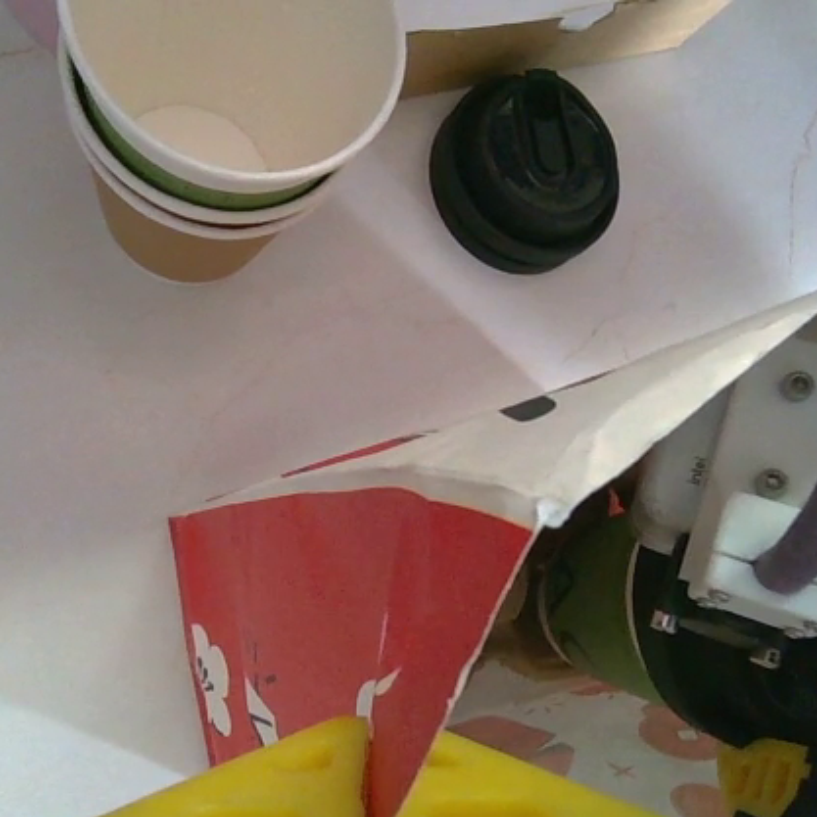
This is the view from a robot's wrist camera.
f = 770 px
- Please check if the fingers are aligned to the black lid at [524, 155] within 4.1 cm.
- no
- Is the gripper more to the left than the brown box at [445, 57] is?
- yes
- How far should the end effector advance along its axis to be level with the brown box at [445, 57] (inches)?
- I'd say 11.7 in.
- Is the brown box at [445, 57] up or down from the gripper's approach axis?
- It's up in the gripper's frame.
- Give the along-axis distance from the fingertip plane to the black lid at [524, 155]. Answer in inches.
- Around 11.5 in to go.
